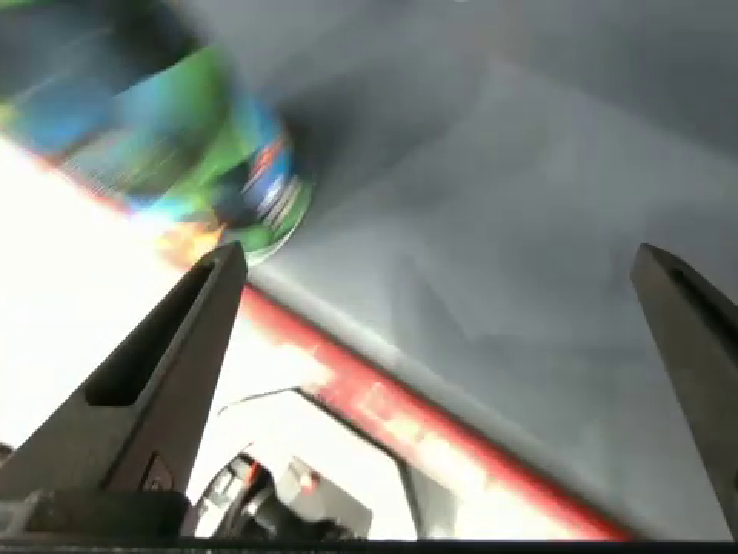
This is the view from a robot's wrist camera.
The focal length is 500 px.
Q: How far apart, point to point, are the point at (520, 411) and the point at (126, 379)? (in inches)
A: 5.6 inches
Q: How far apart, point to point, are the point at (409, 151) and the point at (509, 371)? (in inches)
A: 4.1 inches
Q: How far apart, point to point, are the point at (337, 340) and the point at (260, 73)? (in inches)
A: 5.4 inches
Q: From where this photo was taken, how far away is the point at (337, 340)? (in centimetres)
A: 21.0 centimetres
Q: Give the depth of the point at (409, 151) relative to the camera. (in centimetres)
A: 22.2 centimetres
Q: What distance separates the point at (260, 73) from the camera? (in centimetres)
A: 25.0 centimetres
